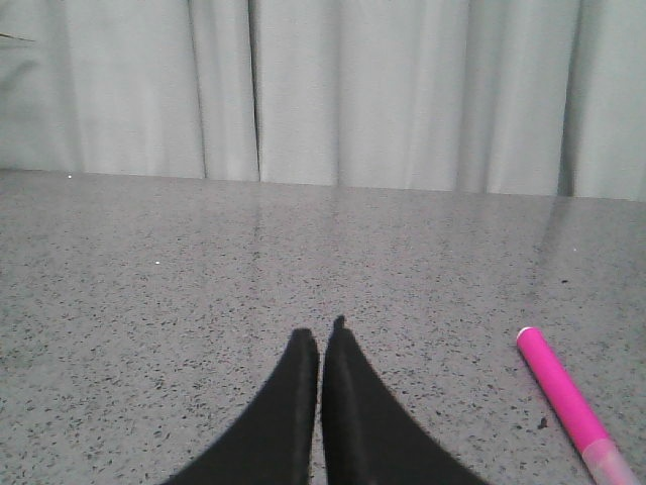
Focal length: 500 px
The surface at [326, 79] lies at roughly 24.7 inches from the camera.
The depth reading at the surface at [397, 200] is 24.1 inches.
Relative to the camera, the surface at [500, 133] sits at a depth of 25.5 inches.
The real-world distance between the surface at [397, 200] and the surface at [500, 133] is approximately 6.6 inches.
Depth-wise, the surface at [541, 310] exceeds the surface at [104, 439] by 5.2 inches.
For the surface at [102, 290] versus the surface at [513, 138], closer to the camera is the surface at [102, 290].
